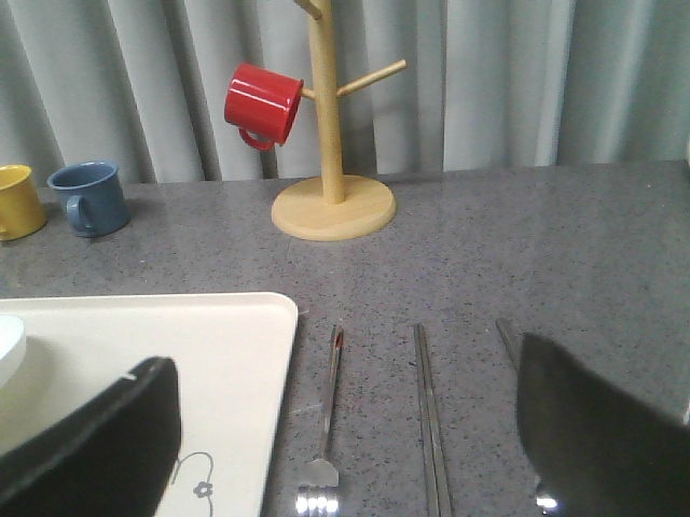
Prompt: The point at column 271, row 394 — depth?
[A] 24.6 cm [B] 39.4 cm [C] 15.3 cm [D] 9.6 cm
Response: B

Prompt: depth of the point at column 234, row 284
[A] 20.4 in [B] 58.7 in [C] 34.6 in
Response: A

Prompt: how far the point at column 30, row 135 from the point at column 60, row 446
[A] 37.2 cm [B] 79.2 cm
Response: B

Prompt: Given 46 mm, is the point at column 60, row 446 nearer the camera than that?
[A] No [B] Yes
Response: A

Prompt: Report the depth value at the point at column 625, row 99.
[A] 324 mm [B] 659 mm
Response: B

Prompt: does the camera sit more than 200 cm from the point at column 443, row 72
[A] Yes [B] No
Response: B

